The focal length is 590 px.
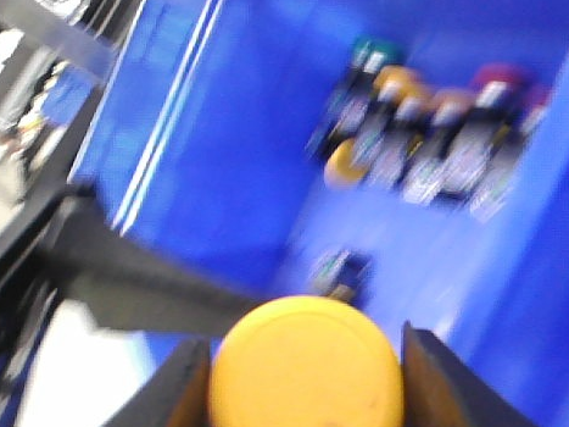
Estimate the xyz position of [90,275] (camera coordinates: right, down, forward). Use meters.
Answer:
(-0.061, 0.019, 0.191)

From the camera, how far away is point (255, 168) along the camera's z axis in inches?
22.88

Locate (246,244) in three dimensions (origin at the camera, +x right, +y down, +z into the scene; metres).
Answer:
(-0.038, 0.031, 0.596)

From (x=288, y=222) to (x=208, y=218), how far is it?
3.30 inches

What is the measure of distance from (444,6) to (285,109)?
17.9cm

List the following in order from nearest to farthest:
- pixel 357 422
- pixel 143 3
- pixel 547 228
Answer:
pixel 357 422 → pixel 547 228 → pixel 143 3

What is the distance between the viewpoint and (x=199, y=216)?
57.0 centimetres

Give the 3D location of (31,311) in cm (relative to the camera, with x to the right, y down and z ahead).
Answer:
(-8.1, 3.1, 19.4)

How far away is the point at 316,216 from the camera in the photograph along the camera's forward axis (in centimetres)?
59.6

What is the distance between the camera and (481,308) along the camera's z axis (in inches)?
6.98

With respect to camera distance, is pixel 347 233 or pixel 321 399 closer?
pixel 321 399

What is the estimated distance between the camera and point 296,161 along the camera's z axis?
0.599 metres

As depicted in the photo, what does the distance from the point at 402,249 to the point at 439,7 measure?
19.3 centimetres

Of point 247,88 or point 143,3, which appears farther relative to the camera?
point 143,3

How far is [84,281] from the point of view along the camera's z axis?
194mm

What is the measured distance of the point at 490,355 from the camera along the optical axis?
0.182 meters

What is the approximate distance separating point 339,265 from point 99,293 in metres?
0.332

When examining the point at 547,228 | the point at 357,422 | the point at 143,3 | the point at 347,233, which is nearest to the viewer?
the point at 357,422

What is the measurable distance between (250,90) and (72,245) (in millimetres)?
397

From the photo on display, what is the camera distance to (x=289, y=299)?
0.123 metres

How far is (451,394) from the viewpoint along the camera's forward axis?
0.087m

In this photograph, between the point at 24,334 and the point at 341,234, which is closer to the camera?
the point at 24,334
